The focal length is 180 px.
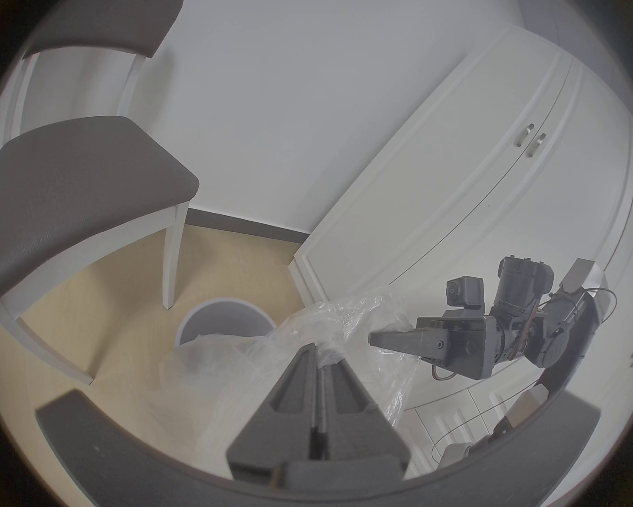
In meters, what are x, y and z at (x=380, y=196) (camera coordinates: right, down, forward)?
(0.227, -0.204, 0.592)

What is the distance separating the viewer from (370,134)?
0.755 meters

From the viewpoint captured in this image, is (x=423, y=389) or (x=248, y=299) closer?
(x=423, y=389)

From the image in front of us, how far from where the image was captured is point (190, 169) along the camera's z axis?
54.0cm

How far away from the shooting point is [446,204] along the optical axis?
43.4 cm

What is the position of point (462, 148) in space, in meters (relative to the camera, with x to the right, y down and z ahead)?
(0.449, -0.322, 0.393)

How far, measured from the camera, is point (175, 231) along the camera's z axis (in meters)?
0.283

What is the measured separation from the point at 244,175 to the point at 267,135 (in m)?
0.191

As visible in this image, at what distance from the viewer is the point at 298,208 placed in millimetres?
953

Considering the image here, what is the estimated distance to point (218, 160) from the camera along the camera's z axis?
57.4 cm

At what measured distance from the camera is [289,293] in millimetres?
826

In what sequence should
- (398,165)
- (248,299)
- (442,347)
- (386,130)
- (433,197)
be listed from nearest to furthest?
1. (442,347)
2. (433,197)
3. (398,165)
4. (248,299)
5. (386,130)

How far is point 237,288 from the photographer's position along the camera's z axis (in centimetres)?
66.1

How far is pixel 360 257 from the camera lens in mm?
627

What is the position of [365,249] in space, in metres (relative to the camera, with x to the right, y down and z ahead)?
(0.173, -0.013, 0.616)

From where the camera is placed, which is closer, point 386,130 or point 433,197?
point 433,197

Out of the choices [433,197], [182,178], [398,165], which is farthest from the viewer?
[398,165]

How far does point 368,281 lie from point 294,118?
666 mm

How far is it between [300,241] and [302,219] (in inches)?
7.13

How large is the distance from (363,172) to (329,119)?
272 mm

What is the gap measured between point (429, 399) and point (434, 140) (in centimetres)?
82.0

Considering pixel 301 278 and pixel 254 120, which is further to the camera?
pixel 301 278

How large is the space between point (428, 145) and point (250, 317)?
746 millimetres
